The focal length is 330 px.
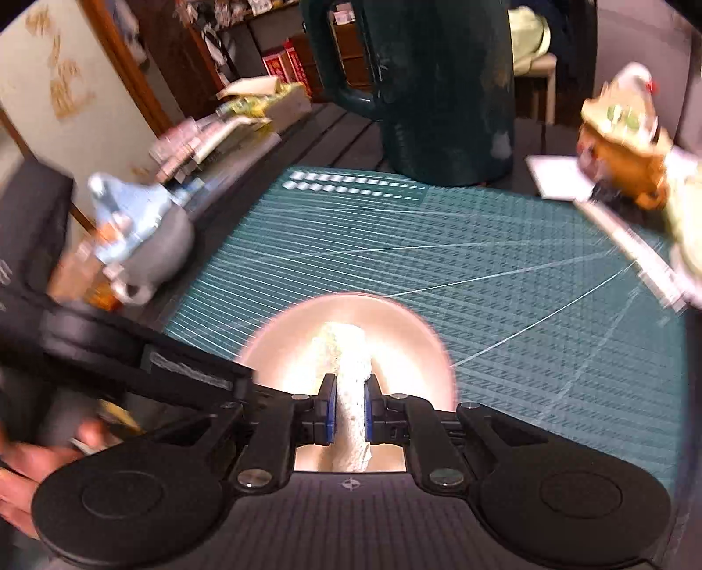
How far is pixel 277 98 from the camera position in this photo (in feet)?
1.41

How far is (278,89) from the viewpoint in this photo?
1.399ft

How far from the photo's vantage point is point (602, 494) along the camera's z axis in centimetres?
4.0

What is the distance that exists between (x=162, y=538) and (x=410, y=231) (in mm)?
281

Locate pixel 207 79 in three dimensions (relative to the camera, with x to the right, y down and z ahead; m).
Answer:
(-1.014, -1.592, 1.704)

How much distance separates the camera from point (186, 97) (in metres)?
2.07

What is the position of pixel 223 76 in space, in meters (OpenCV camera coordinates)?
(-0.862, -1.540, 1.661)

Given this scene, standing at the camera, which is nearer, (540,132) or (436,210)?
(436,210)

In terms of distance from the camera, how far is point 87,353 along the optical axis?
0.251ft

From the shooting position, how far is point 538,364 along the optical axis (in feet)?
0.63

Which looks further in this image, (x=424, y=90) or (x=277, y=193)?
(x=277, y=193)

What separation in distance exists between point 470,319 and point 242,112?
1.509 ft

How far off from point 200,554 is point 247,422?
0.161ft

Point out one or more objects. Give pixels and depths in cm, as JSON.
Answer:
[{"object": "dark green jug", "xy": [438, 87], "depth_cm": 22.8}, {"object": "grey teapot", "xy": [144, 227], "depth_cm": 27.5}, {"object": "pale cloth", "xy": [347, 351], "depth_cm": 13.9}]

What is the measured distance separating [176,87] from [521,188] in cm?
299.2

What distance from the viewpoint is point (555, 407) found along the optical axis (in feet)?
0.57

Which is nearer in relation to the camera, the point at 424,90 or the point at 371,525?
the point at 371,525

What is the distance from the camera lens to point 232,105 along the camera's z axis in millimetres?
447
